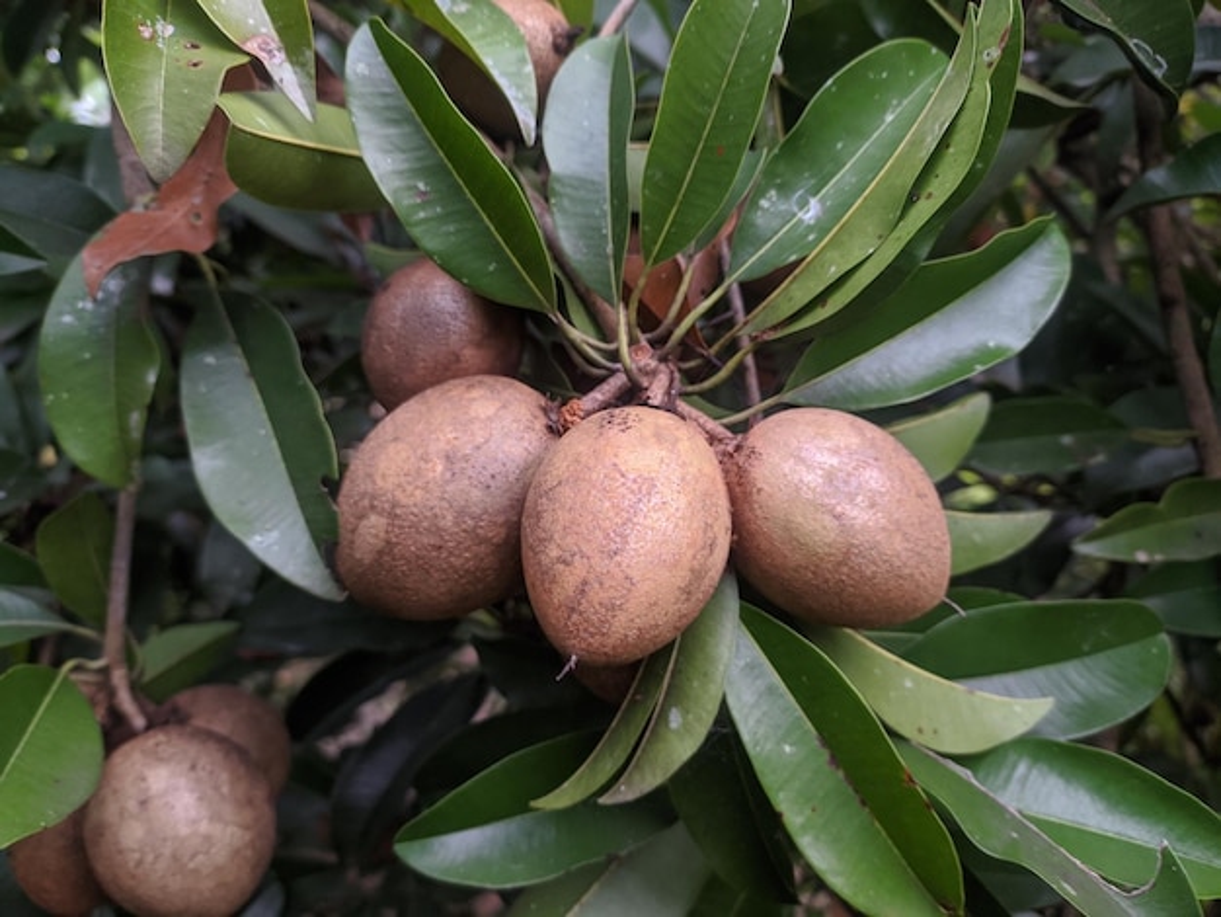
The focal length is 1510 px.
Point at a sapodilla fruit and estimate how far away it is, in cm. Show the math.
Location: (625, 535)
Endpoints: (590, 664), (656, 410)
Apparent span = sqrt((656 - 590)^2 + (664 - 410)^2) = 262 px
Actual span: about 6.7 cm
Distance = focal length * actual span / apparent span = 1510 * 6.7 / 262 = 38.6 cm
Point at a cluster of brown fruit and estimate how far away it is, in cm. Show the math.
Location: (617, 502)
Endpoints: (354, 455), (945, 555)
Apparent span = sqrt((945 - 354)^2 + (555 - 455)^2) = 599 px
Actual span: about 16.2 cm
Distance = focal length * actual span / apparent span = 1510 * 16.2 / 599 = 40.8 cm
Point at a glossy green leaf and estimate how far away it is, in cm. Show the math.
Location: (258, 439)
Endpoints: (215, 303), (309, 592)
Apparent span = sqrt((309 - 215)^2 + (592 - 303)^2) = 304 px
Actual span: about 9.4 cm
Distance = focal length * actual span / apparent span = 1510 * 9.4 / 304 = 46.7 cm
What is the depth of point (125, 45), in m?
0.406
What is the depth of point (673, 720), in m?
0.399
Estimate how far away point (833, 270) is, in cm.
41.9
